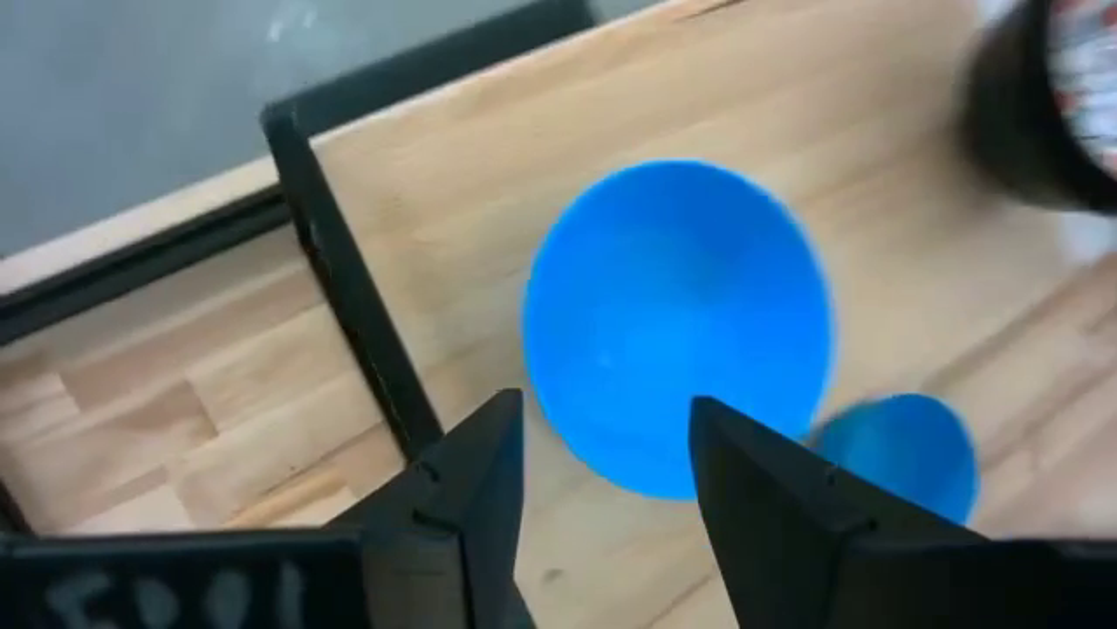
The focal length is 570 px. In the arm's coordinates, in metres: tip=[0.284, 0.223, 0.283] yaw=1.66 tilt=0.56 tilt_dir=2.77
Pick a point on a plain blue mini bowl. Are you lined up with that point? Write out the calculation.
Plain blue mini bowl: at (679, 324)
Spot straight below the gripper: (506, 411)
Error right in the picture ~ 0.068 m
Error up in the picture ~ 0.035 m
Picture right, in the arm's axes = (cos(yaw), sin(yaw)) = (cos(1.66), sin(1.66)) = (-0.089, 0.996)
Picture up, in the arm's axes = (-sin(yaw), cos(yaw)) = (-0.996, -0.089)
Move = error right * picture right + error up * picture up = 0.068 * (-0.089, 0.996) + 0.035 * (-0.996, -0.089) = (-0.041, 0.065) m
Goal = tip + move = (0.284, 0.223) + (-0.041, 0.065) = (0.243, 0.288) m
Length of the move = sqrt((-0.041)**2 + 0.065**2) = 0.077 m
Lined up (within 0.02 m)? 0.077 >= 0.02, so no
